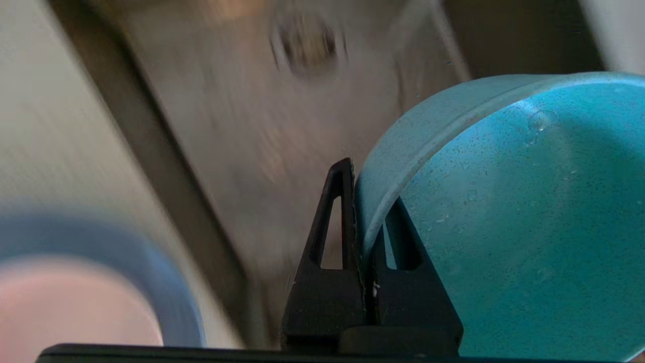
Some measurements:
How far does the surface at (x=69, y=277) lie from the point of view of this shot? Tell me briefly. Somewhere near 20.8 cm.
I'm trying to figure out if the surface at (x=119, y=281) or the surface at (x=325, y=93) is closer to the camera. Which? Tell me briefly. The surface at (x=119, y=281) is nearer the lens.
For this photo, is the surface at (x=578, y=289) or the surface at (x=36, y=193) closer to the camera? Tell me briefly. The surface at (x=578, y=289) sits closer.
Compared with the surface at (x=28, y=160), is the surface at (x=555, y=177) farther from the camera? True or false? False
